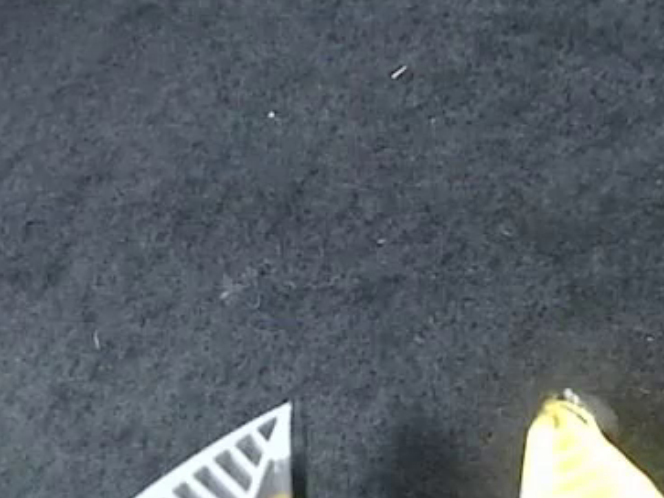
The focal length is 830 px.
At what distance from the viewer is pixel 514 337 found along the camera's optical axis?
13.6 cm

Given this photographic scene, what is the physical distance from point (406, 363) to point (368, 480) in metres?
0.020

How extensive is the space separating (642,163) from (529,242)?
2.2 centimetres

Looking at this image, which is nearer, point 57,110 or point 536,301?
point 536,301

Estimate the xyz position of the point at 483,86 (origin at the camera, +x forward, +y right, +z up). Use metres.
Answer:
(0.146, 0.026, 0.028)

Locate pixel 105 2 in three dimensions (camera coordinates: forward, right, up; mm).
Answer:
(165, -44, 47)

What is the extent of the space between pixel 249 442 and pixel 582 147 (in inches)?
2.90

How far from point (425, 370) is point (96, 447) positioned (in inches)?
2.36

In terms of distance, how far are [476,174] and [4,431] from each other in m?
0.096

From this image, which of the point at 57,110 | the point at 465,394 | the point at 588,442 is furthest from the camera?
the point at 57,110

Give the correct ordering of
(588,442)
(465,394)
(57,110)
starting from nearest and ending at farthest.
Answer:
1. (588,442)
2. (465,394)
3. (57,110)

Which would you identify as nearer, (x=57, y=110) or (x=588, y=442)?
(x=588, y=442)

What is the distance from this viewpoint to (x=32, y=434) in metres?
0.149

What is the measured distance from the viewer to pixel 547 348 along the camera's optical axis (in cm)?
13.4

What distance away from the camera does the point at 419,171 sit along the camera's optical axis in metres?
0.145

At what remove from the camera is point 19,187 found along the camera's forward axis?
160 mm

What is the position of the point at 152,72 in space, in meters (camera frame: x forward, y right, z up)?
(0.160, -0.034, 0.033)

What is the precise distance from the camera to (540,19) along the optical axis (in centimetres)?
14.7

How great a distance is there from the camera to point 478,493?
0.431 ft

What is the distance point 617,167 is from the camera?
138mm

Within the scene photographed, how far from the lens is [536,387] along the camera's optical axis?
0.437ft

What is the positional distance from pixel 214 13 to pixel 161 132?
0.97 inches
